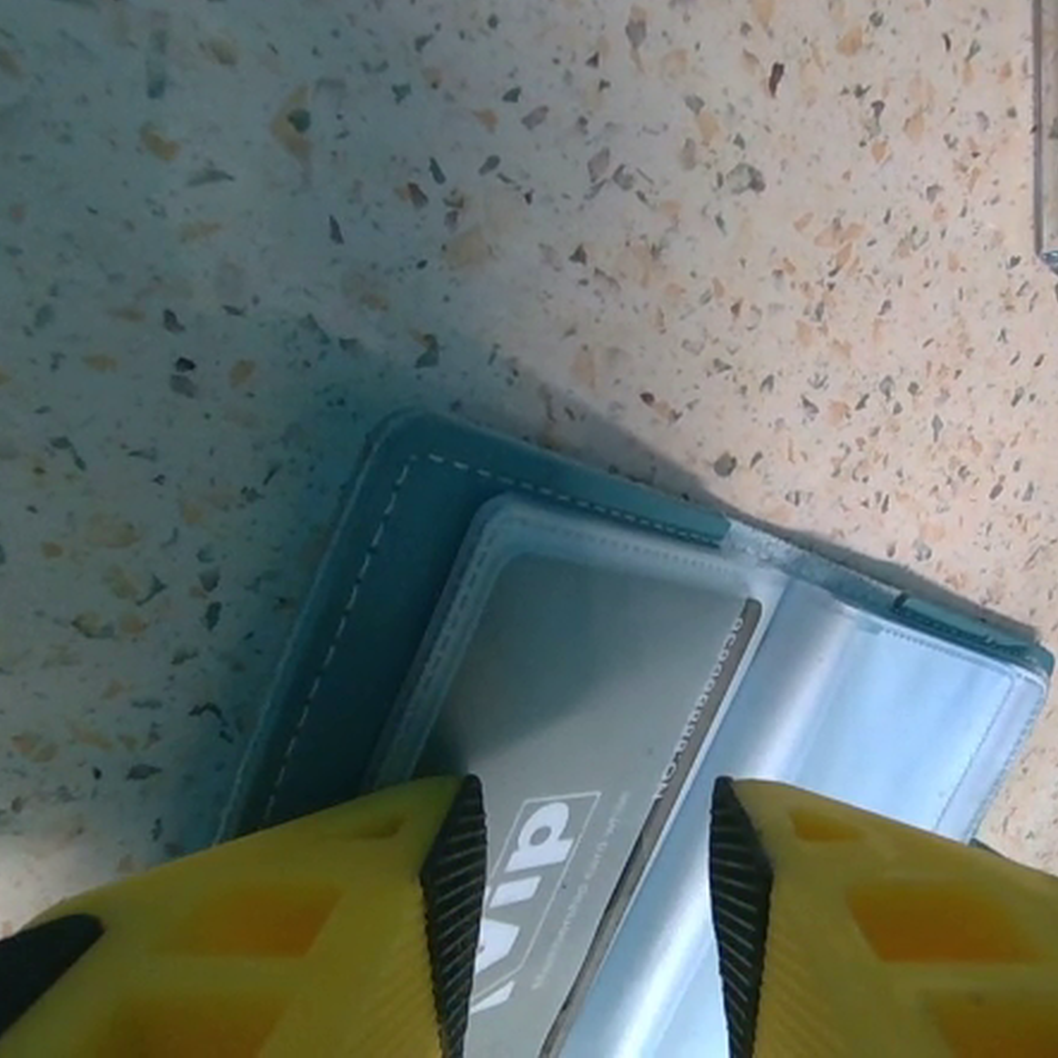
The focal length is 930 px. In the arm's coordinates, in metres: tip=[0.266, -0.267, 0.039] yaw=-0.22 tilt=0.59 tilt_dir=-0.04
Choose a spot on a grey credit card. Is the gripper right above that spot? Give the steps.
Grey credit card: pixel (576, 677)
Going straight down, the gripper lands at: (500, 719)
Error right in the picture ≈ 0.011 m
Error up in the picture ≈ 0.001 m
Picture right, in the arm's axes = (cos(yaw), sin(yaw)) = (cos(-0.22), sin(-0.22)) = (0.976, -0.218)
Picture up, in the arm's axes = (-sin(yaw), cos(yaw)) = (0.218, 0.976)
Move = error right × picture right + error up × picture up = 0.011 × (0.976, -0.218) + 0.001 × (0.218, 0.976) = (0.011, -0.001) m
Target = tip + move = (0.266, -0.267) + (0.011, -0.001) = (0.277, -0.268) m
Distance to move = √(0.011² + (-0.001)²) = 0.011 m
Lined up (within 0.02 m)? 0.011 < 0.02, so yes
